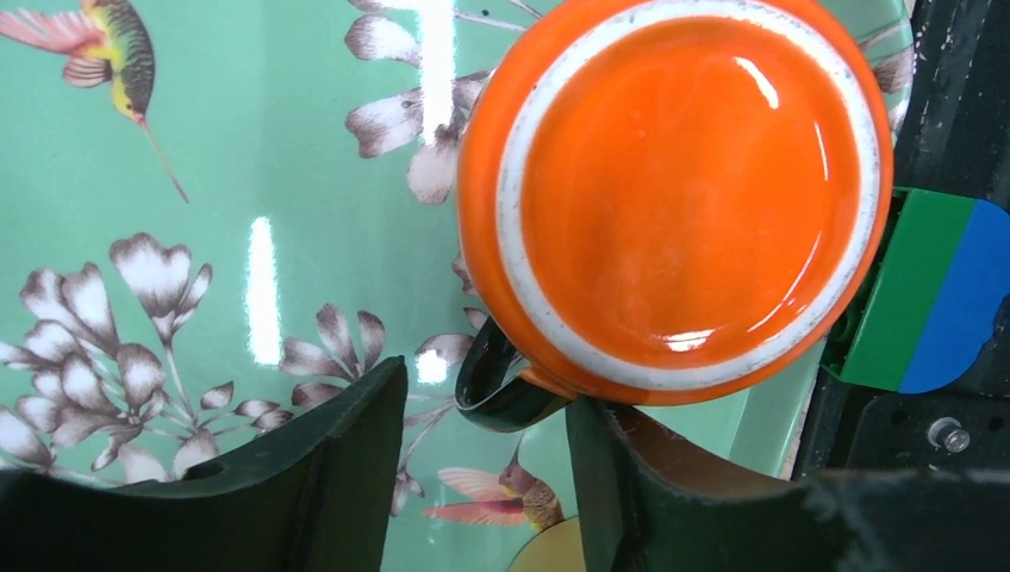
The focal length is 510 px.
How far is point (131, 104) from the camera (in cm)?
15.8
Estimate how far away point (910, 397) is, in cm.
19.6
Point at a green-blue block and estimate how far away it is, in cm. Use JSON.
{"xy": [929, 292], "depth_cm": 15.7}
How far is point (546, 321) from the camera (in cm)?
9.3
